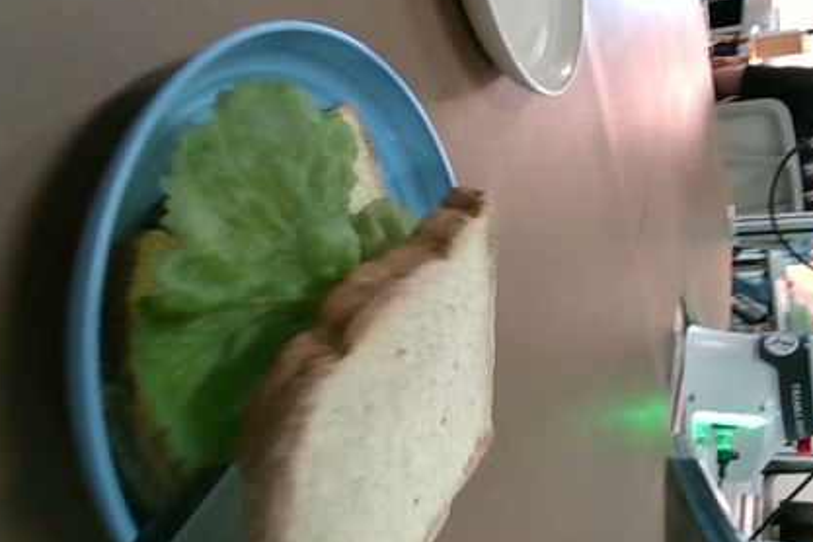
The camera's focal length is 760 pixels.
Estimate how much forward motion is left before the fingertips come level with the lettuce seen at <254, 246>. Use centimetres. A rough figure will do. 6
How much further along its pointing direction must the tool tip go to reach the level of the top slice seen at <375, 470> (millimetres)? 54
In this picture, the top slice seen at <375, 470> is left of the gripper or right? left
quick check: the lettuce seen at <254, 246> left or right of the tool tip left
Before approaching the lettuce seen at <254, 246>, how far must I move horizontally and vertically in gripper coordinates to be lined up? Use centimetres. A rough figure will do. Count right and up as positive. [-6, 4]
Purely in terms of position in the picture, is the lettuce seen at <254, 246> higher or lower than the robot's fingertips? higher
